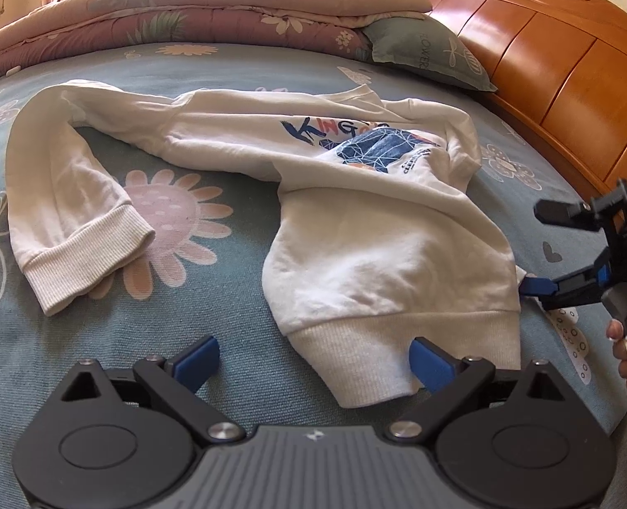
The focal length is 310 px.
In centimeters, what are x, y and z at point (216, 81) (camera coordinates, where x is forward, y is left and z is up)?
(42.4, 15.4, 27.9)

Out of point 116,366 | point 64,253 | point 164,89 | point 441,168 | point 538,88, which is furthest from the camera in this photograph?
point 538,88

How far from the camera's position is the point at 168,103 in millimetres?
276

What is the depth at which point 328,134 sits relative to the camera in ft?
1.065

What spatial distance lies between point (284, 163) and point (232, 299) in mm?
99

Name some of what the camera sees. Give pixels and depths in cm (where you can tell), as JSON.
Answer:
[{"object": "bedsheet", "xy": [219, 62], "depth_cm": 50.9}, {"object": "quilt", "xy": [193, 25], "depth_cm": 61.5}, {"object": "pillow", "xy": [425, 54], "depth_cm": 70.4}, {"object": "headboard", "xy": [567, 71]}, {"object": "sweatshirt", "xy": [359, 219], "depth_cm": 20.4}]

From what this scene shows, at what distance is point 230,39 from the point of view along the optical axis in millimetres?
674

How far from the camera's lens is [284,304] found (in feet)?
0.518

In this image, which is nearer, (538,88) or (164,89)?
(164,89)

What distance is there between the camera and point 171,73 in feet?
1.408

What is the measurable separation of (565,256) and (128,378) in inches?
18.18

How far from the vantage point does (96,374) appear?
7.3 cm

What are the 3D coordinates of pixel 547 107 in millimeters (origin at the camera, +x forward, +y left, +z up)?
(623, -669, 432)

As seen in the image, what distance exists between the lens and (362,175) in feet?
0.672

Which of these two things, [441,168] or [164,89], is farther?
[164,89]

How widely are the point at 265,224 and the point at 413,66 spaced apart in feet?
2.555

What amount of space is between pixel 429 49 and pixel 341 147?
0.711m

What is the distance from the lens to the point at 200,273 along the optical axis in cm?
18.0
